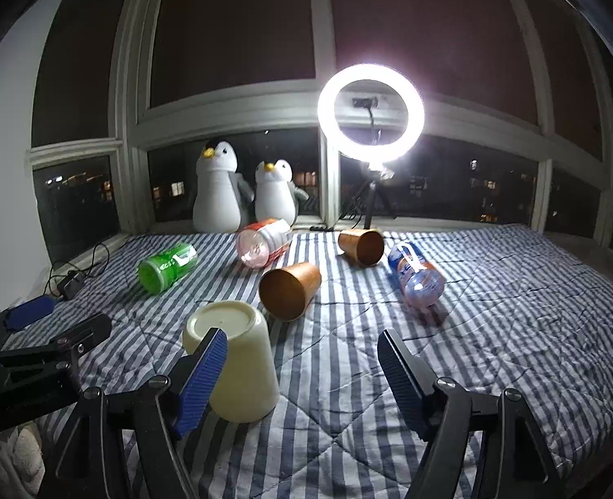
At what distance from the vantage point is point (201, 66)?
0.625 m

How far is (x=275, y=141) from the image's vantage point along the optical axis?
75.2 cm

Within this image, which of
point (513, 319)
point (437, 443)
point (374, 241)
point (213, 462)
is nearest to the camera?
point (437, 443)

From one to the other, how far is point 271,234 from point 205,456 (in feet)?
1.285

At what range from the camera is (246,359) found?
170 mm

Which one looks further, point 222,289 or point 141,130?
point 141,130

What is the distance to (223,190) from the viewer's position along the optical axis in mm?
678

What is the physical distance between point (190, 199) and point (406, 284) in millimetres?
678

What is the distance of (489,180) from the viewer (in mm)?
729

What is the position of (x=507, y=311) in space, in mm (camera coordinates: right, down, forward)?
(335, 95, 307)

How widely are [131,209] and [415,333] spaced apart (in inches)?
38.81

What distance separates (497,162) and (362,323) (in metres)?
0.859

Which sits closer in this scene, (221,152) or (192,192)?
(221,152)

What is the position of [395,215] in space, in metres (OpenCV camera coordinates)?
(0.305, -0.119, 0.814)

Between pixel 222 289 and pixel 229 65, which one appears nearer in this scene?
pixel 222 289

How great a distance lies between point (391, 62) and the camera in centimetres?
59.8

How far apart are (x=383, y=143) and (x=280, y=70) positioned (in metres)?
0.389

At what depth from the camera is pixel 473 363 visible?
0.231m

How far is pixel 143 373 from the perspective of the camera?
0.738 feet

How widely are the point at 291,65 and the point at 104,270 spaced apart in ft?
2.601

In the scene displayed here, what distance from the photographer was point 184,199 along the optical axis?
0.846 m

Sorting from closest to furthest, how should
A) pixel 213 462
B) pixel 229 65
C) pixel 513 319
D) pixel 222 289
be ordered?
pixel 213 462, pixel 513 319, pixel 222 289, pixel 229 65

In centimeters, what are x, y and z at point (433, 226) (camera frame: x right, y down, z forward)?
(43.3, -8.4, 77.7)
